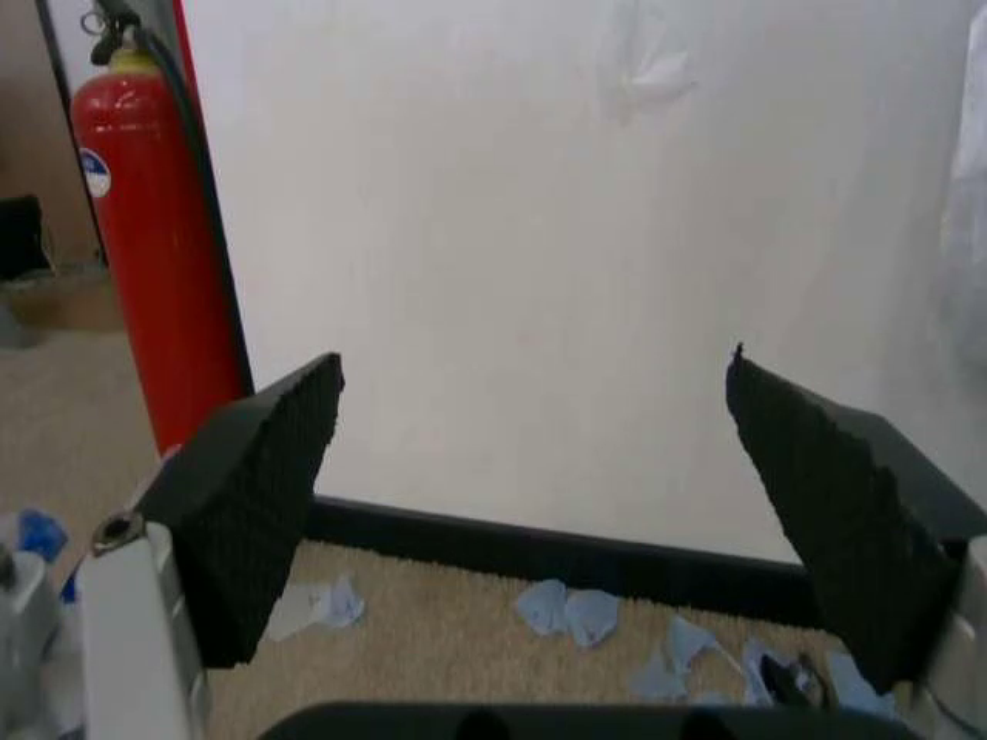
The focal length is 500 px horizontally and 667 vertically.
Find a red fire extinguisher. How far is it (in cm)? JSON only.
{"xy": [148, 191], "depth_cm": 52.1}
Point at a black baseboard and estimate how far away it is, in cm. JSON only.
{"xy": [759, 589], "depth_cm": 47.5}
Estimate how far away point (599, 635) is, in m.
0.480
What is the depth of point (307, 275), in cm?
52.9
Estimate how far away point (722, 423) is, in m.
0.451
